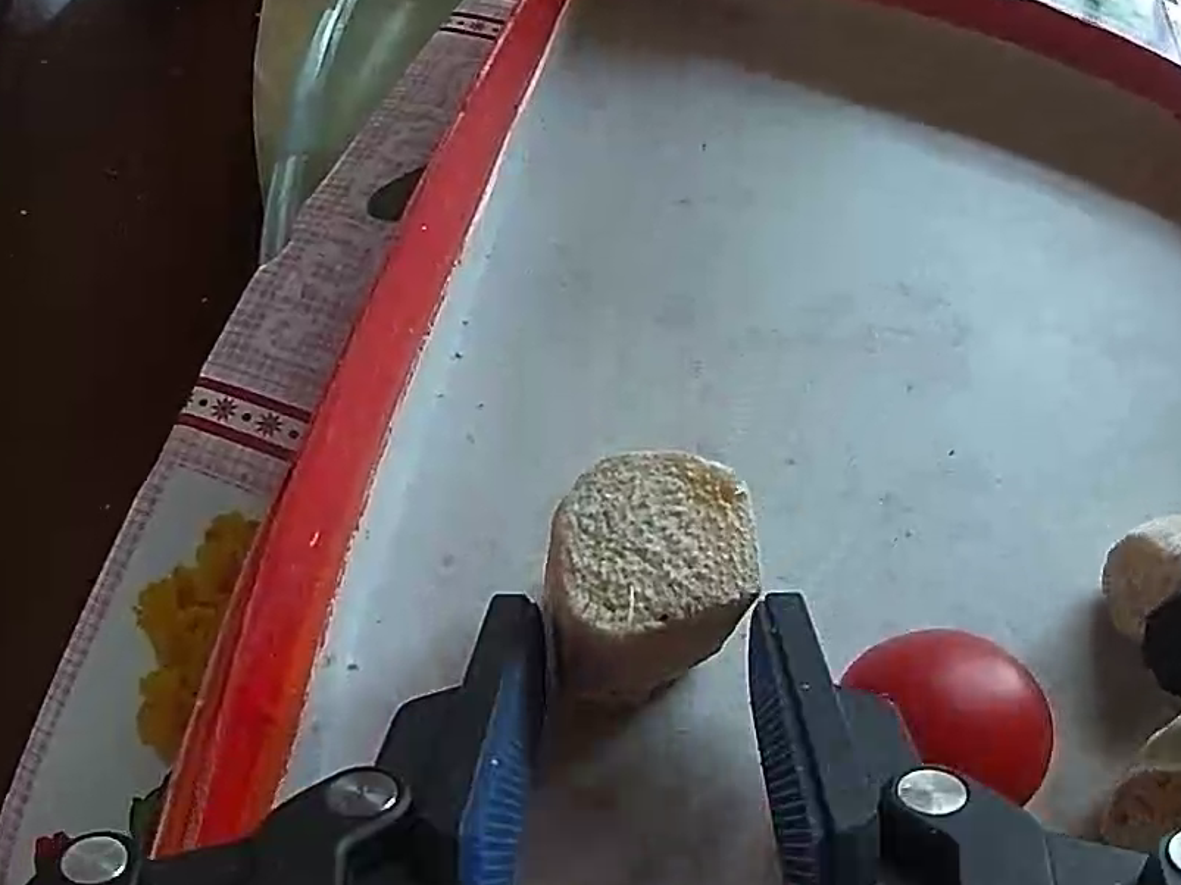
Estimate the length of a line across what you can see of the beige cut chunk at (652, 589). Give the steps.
Physical size ≈ 3.1 cm
Opposite edges: (616, 453), (676, 679)
Apparent size = √((676 - 616)² + (679 - 453)²) = 234 px
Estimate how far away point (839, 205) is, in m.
0.194
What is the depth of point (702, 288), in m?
0.175
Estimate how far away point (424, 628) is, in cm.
12.9
